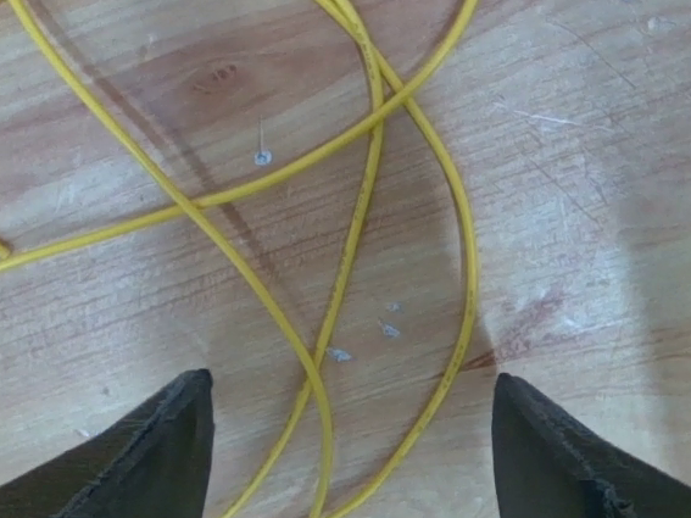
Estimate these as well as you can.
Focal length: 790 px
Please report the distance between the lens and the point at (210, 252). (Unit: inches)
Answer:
5.8 in.
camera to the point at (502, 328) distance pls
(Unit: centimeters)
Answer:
15.3 cm.
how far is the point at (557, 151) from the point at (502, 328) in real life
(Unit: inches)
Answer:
1.4 in.
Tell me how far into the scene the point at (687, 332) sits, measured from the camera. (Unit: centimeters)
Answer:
15.3 cm.
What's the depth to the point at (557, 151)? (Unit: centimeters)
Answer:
14.4 cm.
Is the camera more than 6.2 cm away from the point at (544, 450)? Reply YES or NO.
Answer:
YES.
